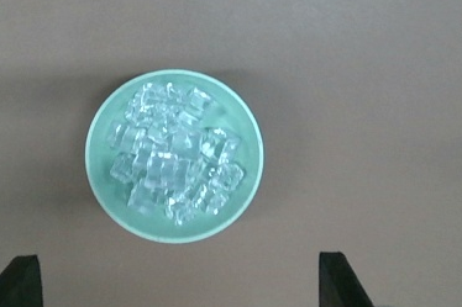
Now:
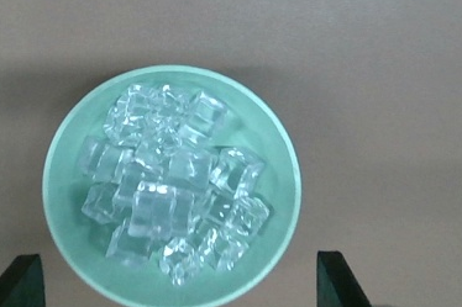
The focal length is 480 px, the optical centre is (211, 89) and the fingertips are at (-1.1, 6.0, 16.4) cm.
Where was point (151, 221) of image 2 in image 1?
[160, 179]
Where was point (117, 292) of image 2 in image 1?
[136, 228]
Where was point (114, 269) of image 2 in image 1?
[133, 214]
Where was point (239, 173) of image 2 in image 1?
[221, 146]
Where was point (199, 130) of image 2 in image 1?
[193, 115]
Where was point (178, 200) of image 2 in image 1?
[179, 164]
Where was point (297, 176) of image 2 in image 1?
[261, 148]
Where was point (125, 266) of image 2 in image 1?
[141, 212]
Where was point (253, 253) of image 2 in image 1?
[232, 202]
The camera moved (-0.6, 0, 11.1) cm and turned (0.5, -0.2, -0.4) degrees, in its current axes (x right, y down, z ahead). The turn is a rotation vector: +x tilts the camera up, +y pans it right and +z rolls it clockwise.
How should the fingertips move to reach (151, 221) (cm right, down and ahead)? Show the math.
In image 1: (160, 179)
Lens distortion: small
With the camera's turn undone = (160, 179) rotated by (-0.5, 0.2, 0.4) degrees = (161, 183)
Parallax in y = 183 - 221 = -38 px
Pixels from centre = 183 - 89 = 94 px
Depth = (focal length * move down - pixels from centre * move ahead) / parallax = (480 * 0 - 94 * 11.1) / (-38) = (0 - 1043.4) / (-38) = -1043.4 / (-38) = 27.5 cm
Right of the camera = (x - centre x) * depth / focal length = (151 - 211) * 27.5 / 480 = -3.4 cm
Down from the camera = (y - centre y) * depth / focal length = (221 - 89) * 27.5 / 480 = 7.6 cm
Offset = (right, down, depth) - fingertips = (-3.4, 7.6, 27.5) - (-1.1, 6.0, 16.4) = (-2.3, 1.6, 11.1) cm
If I closed now, would that point be between the fingertips? no
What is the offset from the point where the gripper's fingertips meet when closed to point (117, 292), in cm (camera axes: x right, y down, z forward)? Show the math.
In image 1: (136, 228)
Lens distortion: small
With the camera's turn undone = (136, 228) rotated by (-0.5, 0.2, 0.4) degrees = (137, 232)
Parallax in y = 232 - 292 = -60 px
Pixels from centre = 232 - 89 = 143 px
Depth = (focal length * move down - pixels from centre * move ahead) / parallax = (480 * 0 - 143 * 11.1) / (-60) = (0 - 1587.3) / (-60) = -1587.3 / (-60) = 26.5 cm
Right of the camera = (x - centre x) * depth / focal length = (117 - 211) * 26.5 / 480 = -5.2 cm
Down from the camera = (y - centre y) * depth / focal length = (292 - 89) * 26.5 / 480 = 11.2 cm
Offset = (right, down, depth) - fingertips = (-5.2, 11.2, 26.5) - (-1.1, 6.0, 16.4) = (-4.1, 5.2, 10.1) cm
If I closed now, would that point be between the fingertips? no
